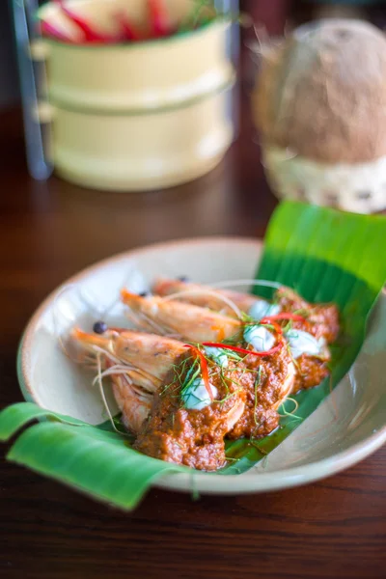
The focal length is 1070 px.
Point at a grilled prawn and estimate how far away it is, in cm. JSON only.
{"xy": [168, 394], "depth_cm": 68.9}
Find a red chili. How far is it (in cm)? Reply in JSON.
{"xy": [245, 350], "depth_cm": 70.7}
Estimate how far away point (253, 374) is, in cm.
70.4
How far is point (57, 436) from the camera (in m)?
0.617
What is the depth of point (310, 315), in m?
0.773
